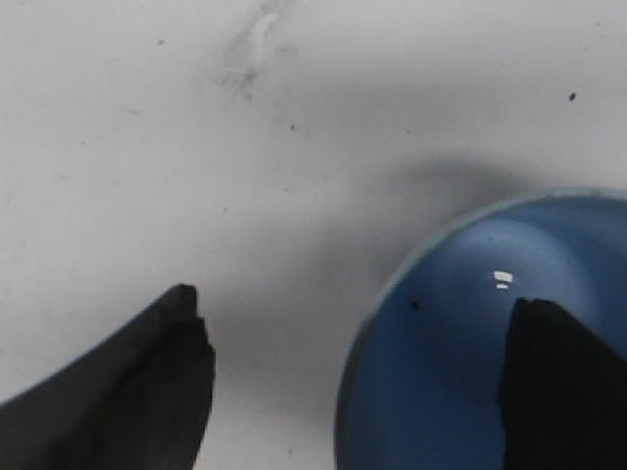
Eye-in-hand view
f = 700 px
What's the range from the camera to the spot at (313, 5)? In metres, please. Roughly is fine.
0.19
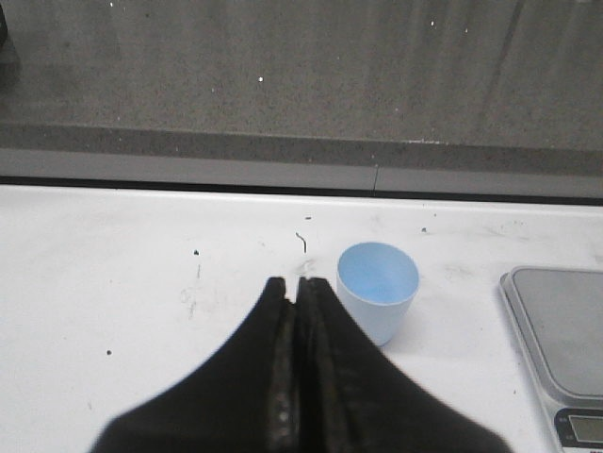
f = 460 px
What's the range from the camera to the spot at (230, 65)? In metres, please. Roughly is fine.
0.71
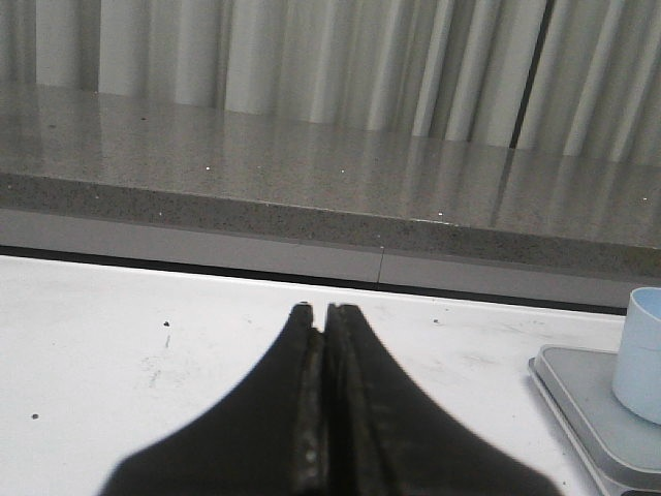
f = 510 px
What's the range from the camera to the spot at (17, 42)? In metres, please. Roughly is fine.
1.09
